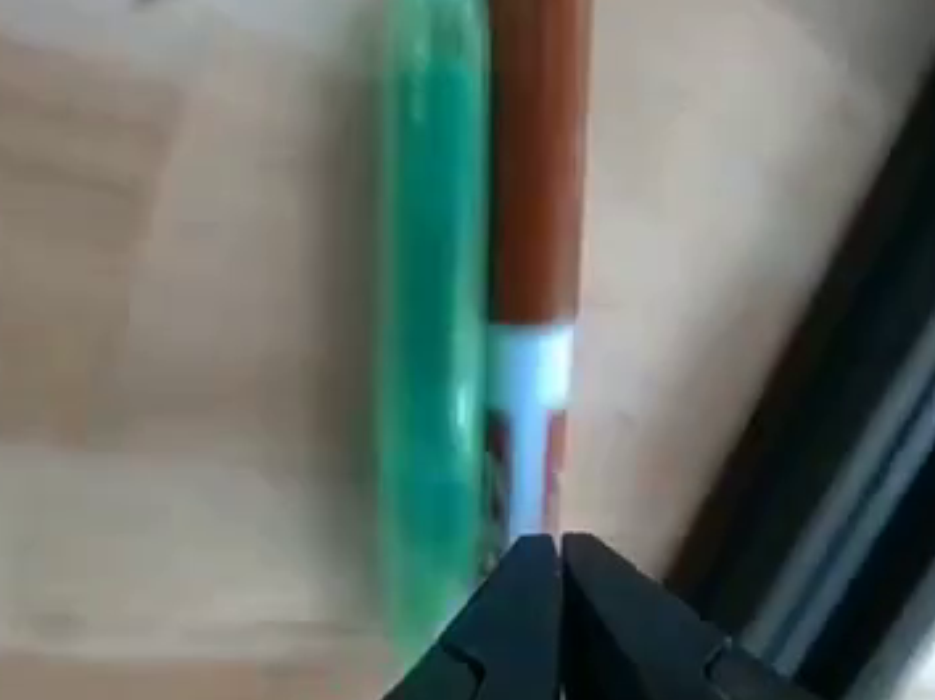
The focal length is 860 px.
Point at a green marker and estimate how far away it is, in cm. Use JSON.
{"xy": [434, 223], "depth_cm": 9.3}
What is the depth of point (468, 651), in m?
0.073
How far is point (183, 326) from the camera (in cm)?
9.0
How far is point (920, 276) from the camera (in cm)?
14.0
